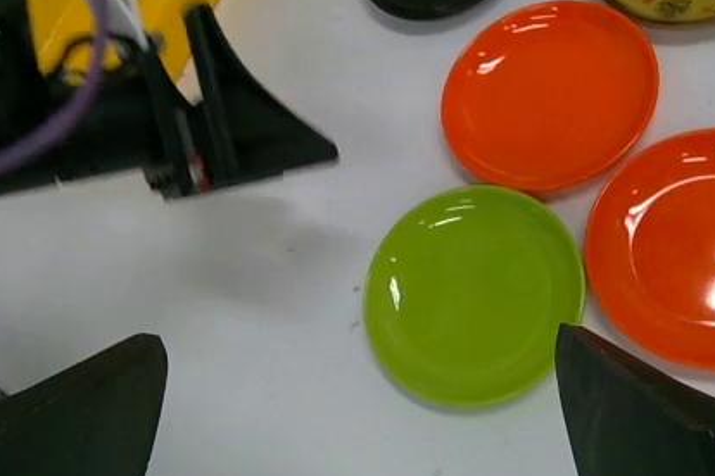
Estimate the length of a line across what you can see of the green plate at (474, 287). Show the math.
Actual size ~ 15.0 cm
Opposite edges: (413, 392), (530, 198)
Size in pixels = sqrt((530 - 413)**2 + (392 - 198)**2) = 227 px
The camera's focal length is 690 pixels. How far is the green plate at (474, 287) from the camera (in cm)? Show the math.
Distance from the camera = focal length * actual size / size in pixels = 690 * 15.0 / 227 = 45.6 cm
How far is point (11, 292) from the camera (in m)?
0.651
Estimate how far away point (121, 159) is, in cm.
38.1
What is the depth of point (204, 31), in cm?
35.8
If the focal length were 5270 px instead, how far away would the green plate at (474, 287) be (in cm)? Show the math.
Distance from the camera = focal length * actual size / size in pixels = 5270 * 15.0 / 227 = 348.2 cm
